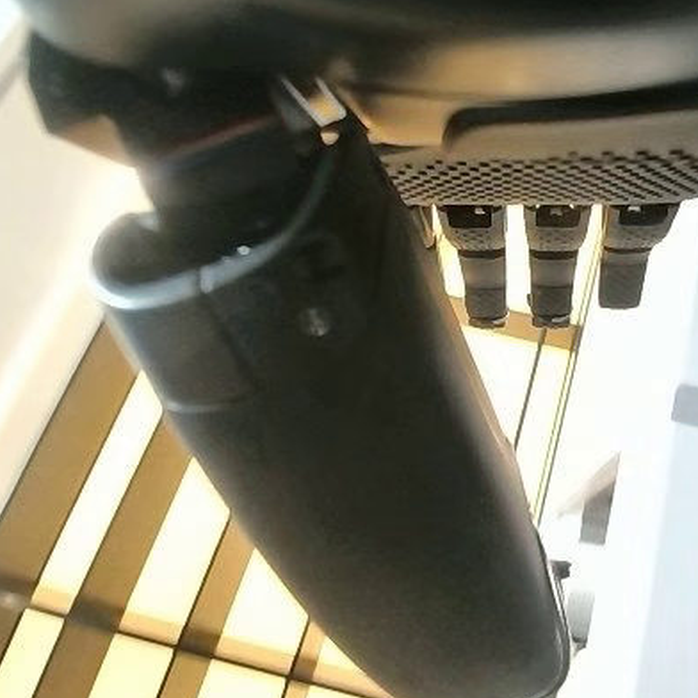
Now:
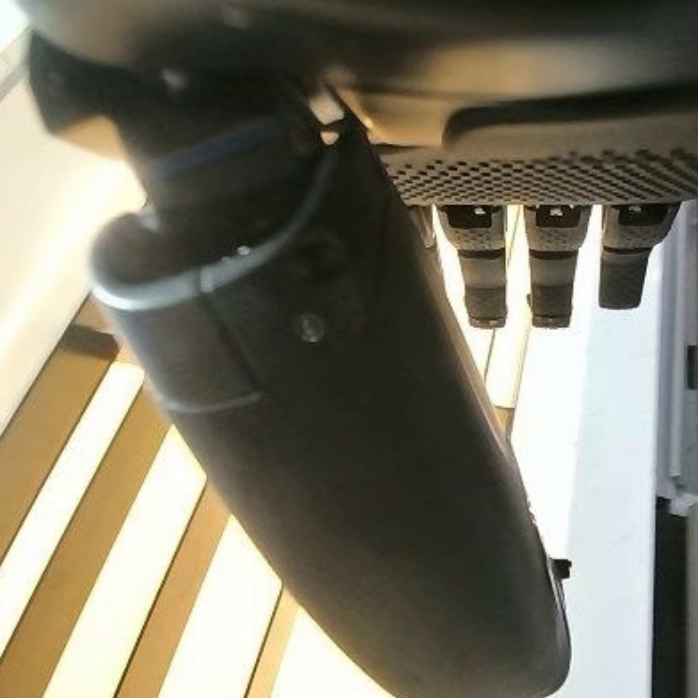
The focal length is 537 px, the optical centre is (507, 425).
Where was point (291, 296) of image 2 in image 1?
on the gripper
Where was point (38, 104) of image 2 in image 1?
on the gripper
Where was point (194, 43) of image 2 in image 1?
on the gripper
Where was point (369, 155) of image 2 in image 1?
on the gripper
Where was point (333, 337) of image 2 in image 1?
on the gripper
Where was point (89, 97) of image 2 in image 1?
on the gripper
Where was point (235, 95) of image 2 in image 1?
on the gripper
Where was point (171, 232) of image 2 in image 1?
on the gripper
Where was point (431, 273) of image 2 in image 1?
on the gripper
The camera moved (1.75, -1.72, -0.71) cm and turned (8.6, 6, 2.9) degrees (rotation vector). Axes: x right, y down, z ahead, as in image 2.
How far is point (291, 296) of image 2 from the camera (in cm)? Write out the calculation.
Same point in image 1: it moves with the camera, so can't triangulate
Estimated depth ≈ 4.8 cm
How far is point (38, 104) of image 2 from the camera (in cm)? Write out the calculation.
Same point in image 1: it moves with the camera, so can't triangulate
Estimated depth ≈ 4.3 cm
